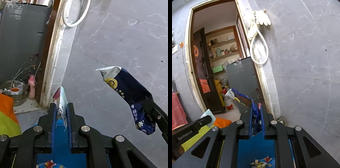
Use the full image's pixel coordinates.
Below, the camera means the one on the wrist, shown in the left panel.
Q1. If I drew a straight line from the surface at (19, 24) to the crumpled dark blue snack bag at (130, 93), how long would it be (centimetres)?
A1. 99.8 centimetres

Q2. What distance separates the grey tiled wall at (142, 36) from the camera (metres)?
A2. 0.457 metres

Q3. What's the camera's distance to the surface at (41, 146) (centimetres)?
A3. 6.1 centimetres

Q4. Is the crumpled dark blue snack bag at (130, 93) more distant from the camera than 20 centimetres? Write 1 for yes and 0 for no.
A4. 0

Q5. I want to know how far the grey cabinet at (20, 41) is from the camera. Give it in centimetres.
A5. 85.0 centimetres

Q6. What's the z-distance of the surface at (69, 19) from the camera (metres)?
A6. 0.682 metres

